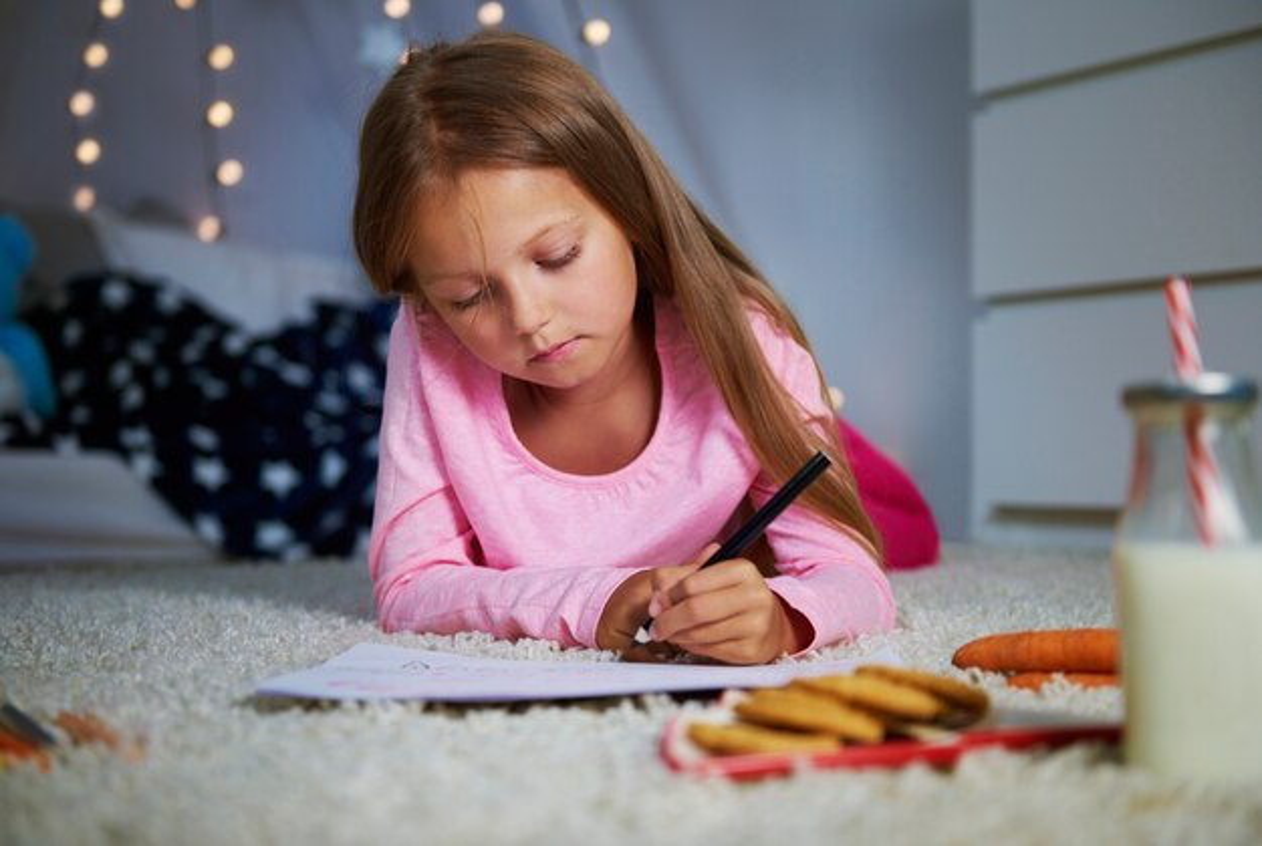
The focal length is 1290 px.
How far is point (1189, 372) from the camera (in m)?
0.457
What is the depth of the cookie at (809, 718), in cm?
52.6
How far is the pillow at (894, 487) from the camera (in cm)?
154.6
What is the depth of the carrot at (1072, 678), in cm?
70.9
